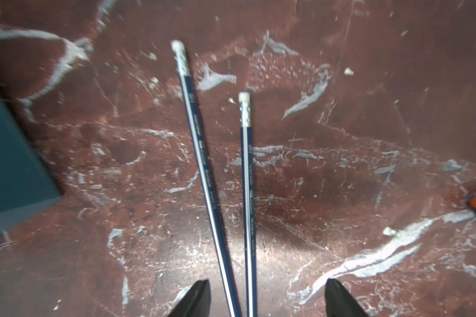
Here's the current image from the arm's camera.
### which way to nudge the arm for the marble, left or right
right

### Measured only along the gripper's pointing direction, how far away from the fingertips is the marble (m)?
0.069

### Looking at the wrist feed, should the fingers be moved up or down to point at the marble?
up

